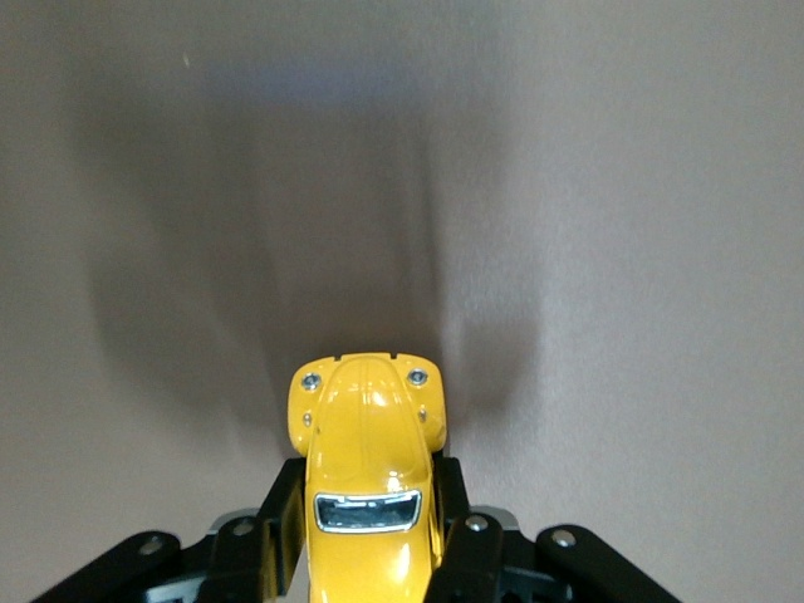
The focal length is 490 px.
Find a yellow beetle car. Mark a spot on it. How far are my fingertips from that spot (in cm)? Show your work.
Where the fingertips would meet: at (373, 480), depth ≈ 16.4 cm
Yellow beetle car: at (367, 415), depth ≈ 12.8 cm
Forward = object depth - fingertip depth = 12.8 - 16.4 = -3.6 cm
Right of the fingertips ≈ 0.1 cm
Down from the fingertips ≈ -3.0 cm
Straight-line distance = sqrt(forward^2 + right^2 + down^2) = sqrt((-3.6)^2 + 0.1^2 + (-3.0)^2) = 4.7 cm
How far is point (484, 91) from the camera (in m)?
0.135
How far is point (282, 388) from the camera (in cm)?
15.5
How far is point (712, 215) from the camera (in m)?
0.140
